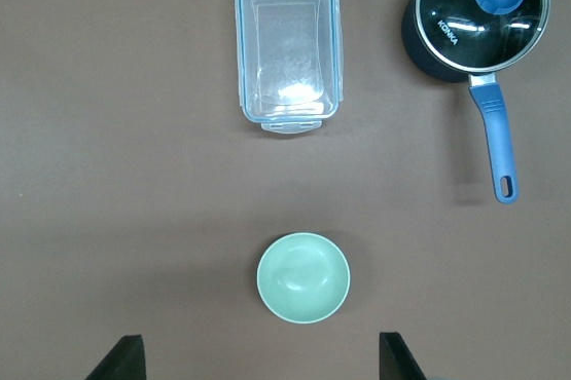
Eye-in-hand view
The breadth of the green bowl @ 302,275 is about 13.7 cm.
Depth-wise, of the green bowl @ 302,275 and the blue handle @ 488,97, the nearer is the blue handle.
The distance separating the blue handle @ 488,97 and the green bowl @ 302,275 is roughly 36.3 cm.
